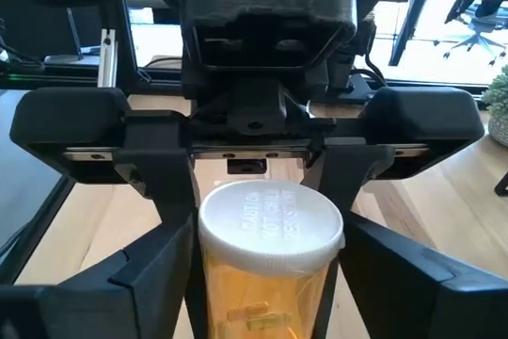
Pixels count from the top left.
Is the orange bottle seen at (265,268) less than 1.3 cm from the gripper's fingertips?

no

